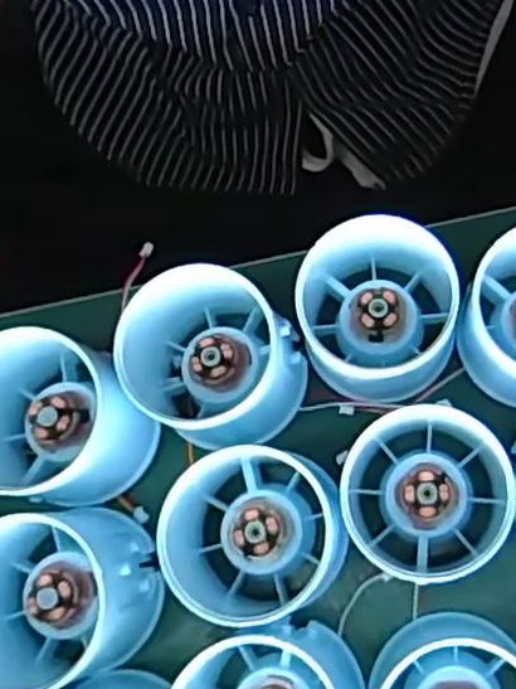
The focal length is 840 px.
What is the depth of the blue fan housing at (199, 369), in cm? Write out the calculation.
Endpoints: (113, 359), (307, 360)
Real size ~ 6.5 cm
Size in pixels = sqrt((307 - 113)**2 + (360 - 359)**2) = 194 px
Distance from the camera = focal length * real size / size in pixels = 840 * 6.5 / 194 = 28.1 cm
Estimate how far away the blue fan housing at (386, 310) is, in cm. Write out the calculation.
Endpoints: (379, 215), (379, 406)
Real size ~ 6.4 cm
Size in pixels = 406 - 215 = 191 px
Distance from the camera = focal length * real size / size in pixels = 840 * 6.4 / 191 = 28.1 cm
